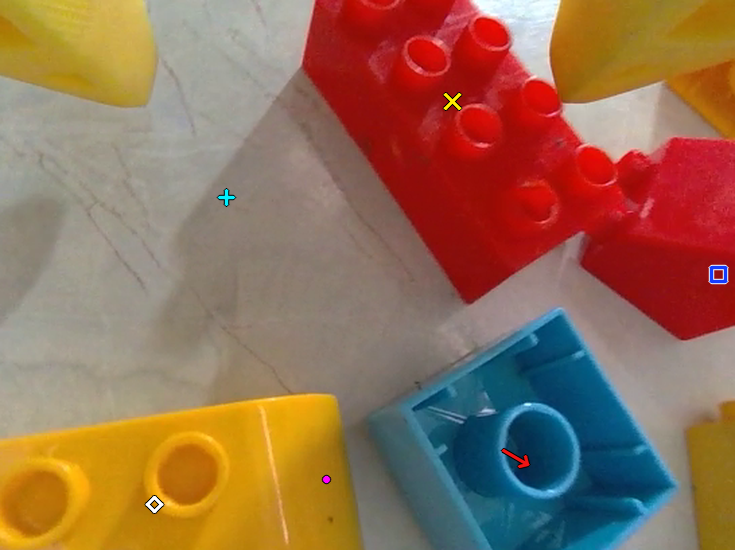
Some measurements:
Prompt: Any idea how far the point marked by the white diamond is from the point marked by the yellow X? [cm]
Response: About 8cm

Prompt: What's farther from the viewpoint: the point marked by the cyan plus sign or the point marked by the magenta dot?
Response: The point marked by the cyan plus sign

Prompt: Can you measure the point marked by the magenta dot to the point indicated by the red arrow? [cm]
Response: About 3cm

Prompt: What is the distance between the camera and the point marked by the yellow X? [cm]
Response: About 10cm

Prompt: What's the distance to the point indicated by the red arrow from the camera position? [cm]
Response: About 8cm

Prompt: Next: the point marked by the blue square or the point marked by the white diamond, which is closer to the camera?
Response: The point marked by the white diamond

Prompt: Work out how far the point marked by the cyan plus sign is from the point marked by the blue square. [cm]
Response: About 9cm

